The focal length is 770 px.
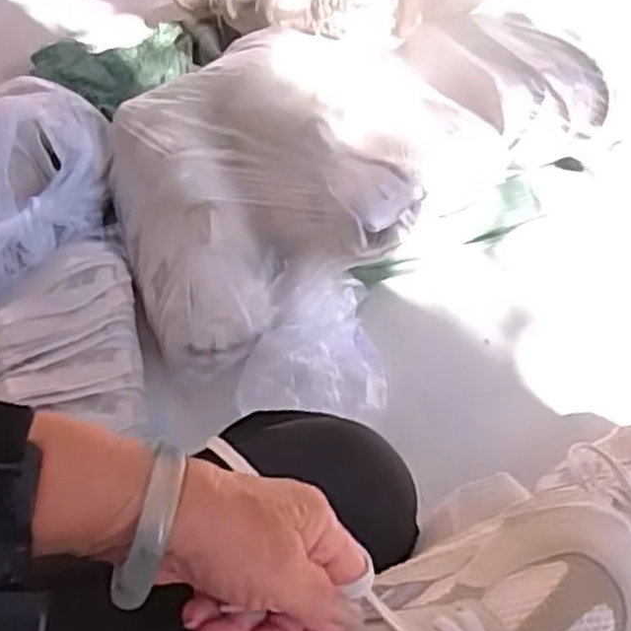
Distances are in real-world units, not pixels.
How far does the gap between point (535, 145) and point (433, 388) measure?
0.36m

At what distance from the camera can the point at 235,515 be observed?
31.9 cm

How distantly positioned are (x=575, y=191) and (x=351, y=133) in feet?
1.08

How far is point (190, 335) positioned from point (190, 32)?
0.65 metres

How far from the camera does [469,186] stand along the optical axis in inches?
38.24

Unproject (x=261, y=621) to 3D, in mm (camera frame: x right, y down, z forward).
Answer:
(-24, 131, 358)

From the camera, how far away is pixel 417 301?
0.97 metres

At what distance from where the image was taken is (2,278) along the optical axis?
2.980 feet

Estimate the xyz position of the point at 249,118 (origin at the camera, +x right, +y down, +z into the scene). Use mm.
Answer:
(-78, -234, 891)

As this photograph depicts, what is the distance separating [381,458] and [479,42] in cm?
69.0

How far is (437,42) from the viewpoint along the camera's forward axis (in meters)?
0.99

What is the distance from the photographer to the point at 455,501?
512 millimetres

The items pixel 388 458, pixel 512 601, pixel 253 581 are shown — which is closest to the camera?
pixel 253 581

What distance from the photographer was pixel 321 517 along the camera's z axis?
1.144 feet

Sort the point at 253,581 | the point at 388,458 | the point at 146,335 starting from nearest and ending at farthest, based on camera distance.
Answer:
the point at 253,581 < the point at 388,458 < the point at 146,335

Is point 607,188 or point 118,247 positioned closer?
point 118,247

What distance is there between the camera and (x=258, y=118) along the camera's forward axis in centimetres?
88.8

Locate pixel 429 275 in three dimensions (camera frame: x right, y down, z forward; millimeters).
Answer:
(142, -53, 981)

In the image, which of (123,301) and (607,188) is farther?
(607,188)

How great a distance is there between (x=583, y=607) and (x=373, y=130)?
0.65 metres

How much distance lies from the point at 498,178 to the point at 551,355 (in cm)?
24.0

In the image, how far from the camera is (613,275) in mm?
983

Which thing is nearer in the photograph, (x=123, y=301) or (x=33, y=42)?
(x=123, y=301)
